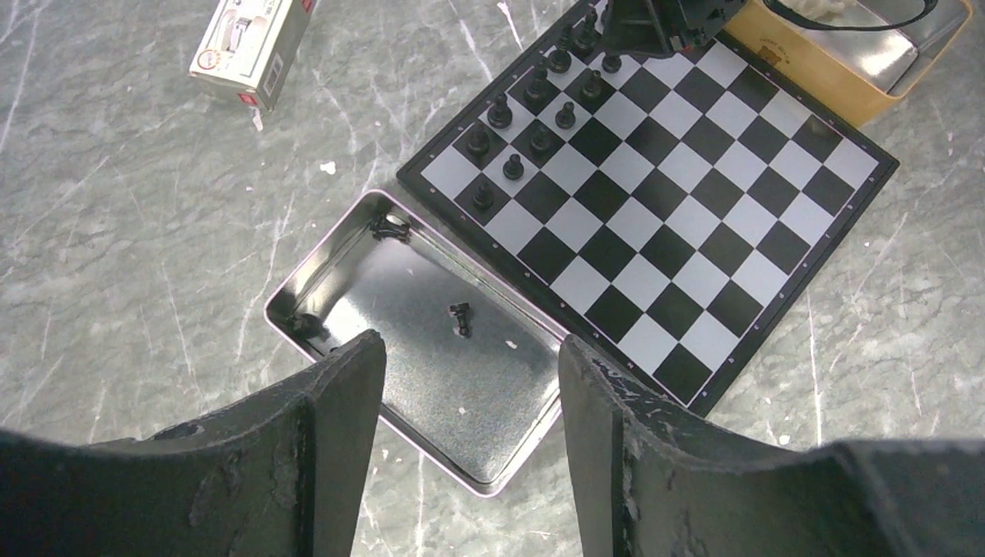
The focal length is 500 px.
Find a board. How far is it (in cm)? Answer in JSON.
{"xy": [664, 229], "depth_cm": 37.6}
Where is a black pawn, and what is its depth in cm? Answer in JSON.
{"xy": [515, 167], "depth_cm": 37.6}
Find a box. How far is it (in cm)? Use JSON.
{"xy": [247, 49], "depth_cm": 37.9}
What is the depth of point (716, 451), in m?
0.07
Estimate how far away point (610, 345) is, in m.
0.36
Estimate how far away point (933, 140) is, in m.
0.42
